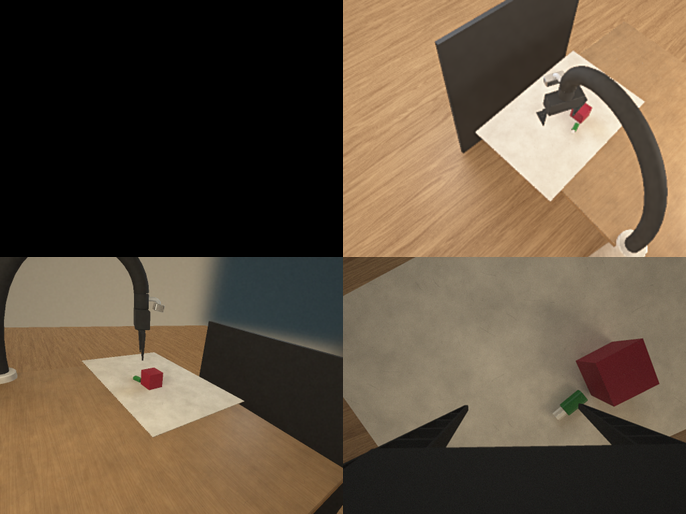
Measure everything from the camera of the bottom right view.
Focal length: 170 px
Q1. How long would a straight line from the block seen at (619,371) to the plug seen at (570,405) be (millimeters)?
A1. Roughly 72 millimeters.

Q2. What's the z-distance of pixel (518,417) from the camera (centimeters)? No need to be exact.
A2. Roughly 25 centimeters.

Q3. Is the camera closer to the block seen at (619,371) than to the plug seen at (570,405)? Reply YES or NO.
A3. YES.

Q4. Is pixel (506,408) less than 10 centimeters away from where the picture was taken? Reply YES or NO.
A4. NO.

